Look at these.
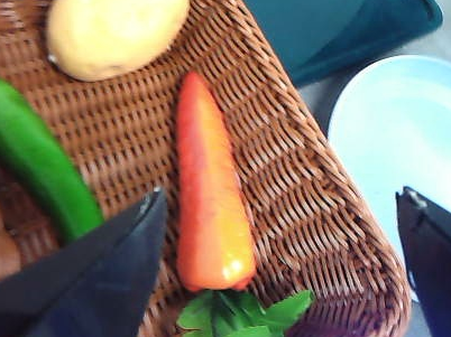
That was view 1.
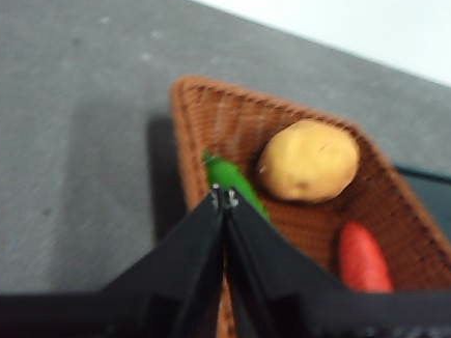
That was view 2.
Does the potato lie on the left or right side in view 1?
Left
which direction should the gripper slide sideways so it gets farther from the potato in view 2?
Left
